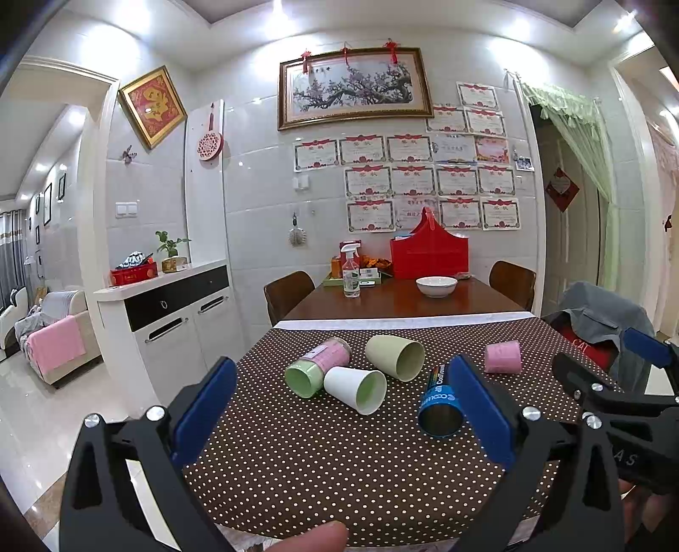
Verify: width of the pale green cup at (394, 356) > 10 cm? Reply YES or NO.

NO

Compute the norm of the vector from the small pink cup at (502, 356) to the brown polka-dot tablecloth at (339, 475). (Unit: cm) Tell me briefly.

approx 34.6 cm

Between the white cabinet at (169, 314) and the pale green cup at (394, 356), how far is it (cm)? Tell me briefly.

Around 116.5 cm.

What is the distance between the camera and the small pink cup at (502, 356) (cm)? Tell me briefly.

About 40.2 cm.

Work out how far the spray bottle at (351, 274) is from the white cup at (356, 389). (Unit: cm) Tell me briefly.

That's roughly 72.1 cm.

What is the length of the pale green cup at (394, 356) at its widest or tallest, whichever is longer (cm)? Tell me briefly.

It's about 12.1 cm long.

What depth would a depth sensor at the camera report for the pale green cup at (394, 356) (cm)? Tell me briefly.

Around 44.0 cm.

